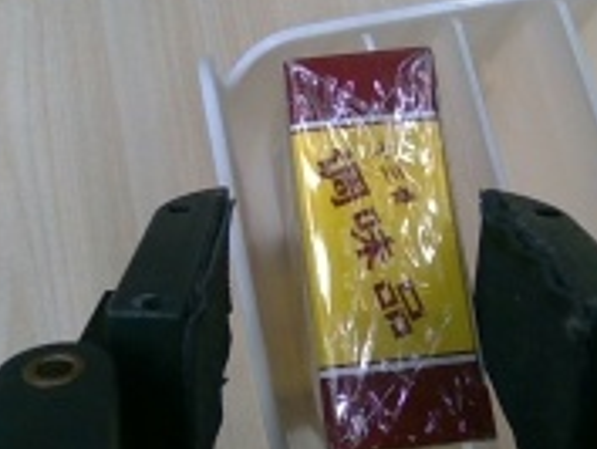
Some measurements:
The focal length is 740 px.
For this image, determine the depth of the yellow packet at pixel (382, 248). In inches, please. 4.8 inches.
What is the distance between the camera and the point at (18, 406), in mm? 64 millimetres.
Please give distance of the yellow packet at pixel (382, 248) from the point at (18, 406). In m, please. 0.070 metres.
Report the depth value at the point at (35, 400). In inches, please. 2.5 inches.
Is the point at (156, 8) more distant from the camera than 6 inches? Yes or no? Yes.
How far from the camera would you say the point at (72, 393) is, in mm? 66 millimetres.
